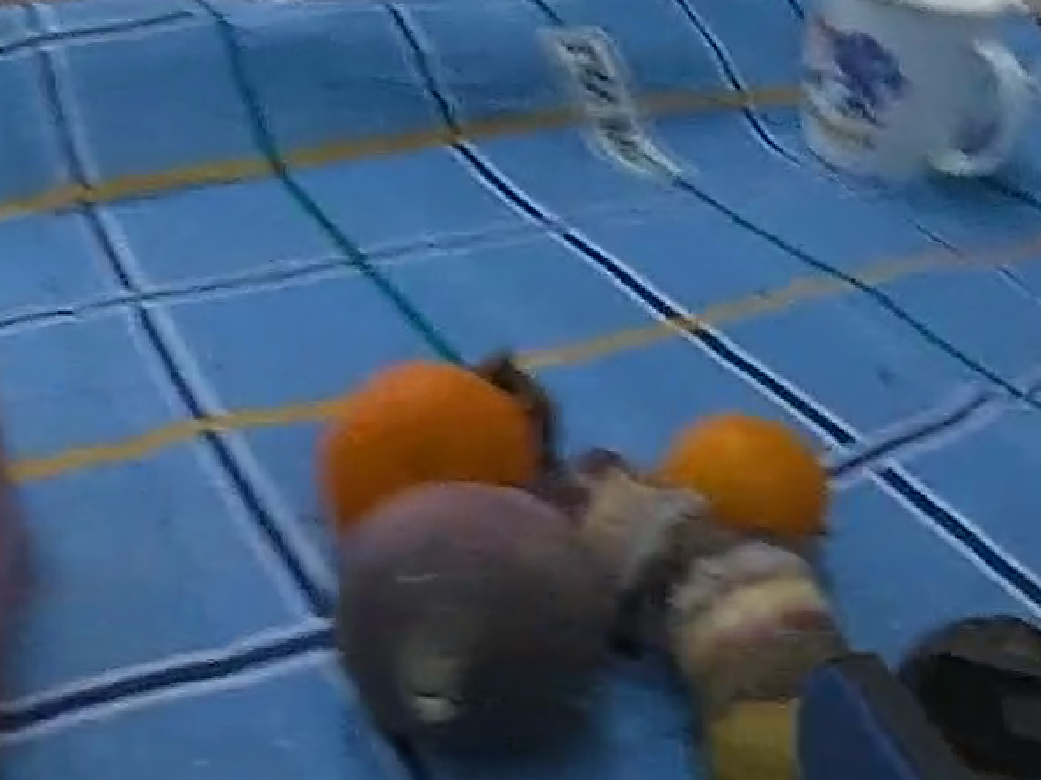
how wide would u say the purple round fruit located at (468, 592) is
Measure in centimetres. around 4.8 cm
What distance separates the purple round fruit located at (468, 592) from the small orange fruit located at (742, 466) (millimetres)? around 84 mm
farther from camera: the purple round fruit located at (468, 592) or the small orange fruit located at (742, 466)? the small orange fruit
